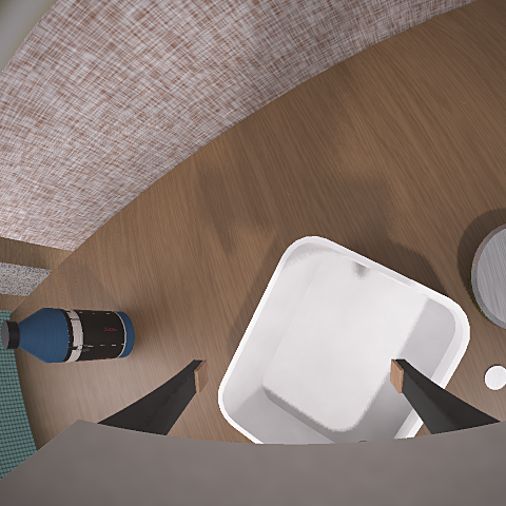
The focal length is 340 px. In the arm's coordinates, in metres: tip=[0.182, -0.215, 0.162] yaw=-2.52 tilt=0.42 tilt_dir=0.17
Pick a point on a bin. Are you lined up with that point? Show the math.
Bin: at (337, 350)
Spot straight below the gripper: (357, 345)
Error right in the image: about -0.018 m
Error up in the image: about -0.005 m
Image right, in the arm's axes = (cos(yaw), sin(yaw)) = (cos(-2.52), sin(-2.52)) = (-0.813, -0.582)
Image up, in the arm's axes = (-sin(yaw), cos(yaw)) = (0.582, -0.813)
Move = error right * image right + error up * image up = -0.018 * (-0.813, -0.582) + (-0.005) * (0.582, -0.813) = (0.012, 0.015) m
Goal = tip + move = (0.182, -0.215) + (0.012, 0.015) = (0.194, -0.200) m
Length of the move = sqrt(0.012^2 + 0.015^2) = 0.019 m
Lined up (within 0.02 m)? 0.019 < 0.02, so yes
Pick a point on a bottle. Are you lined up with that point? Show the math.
Bottle: at (71, 334)
Spot straight below the gripper: (357, 345)
Error right in the image: about -0.285 m
Error up in the image: about -0.003 m
Image right, in the arm's axes = (cos(yaw), sin(yaw)) = (cos(-2.52), sin(-2.52)) = (-0.813, -0.582)
Image up, in the arm's axes = (-sin(yaw), cos(yaw)) = (0.582, -0.813)
Move = error right * image right + error up * image up = -0.285 * (-0.813, -0.582) + (-0.003) * (0.582, -0.813) = (0.230, 0.168) m
Goal = tip + move = (0.182, -0.215) + (0.230, 0.168) = (0.412, -0.047) m
Length of the move = sqrt(0.230^2 + 0.168^2) = 0.285 m
Lined up (within 0.02 m)? 0.285 >= 0.02, so no
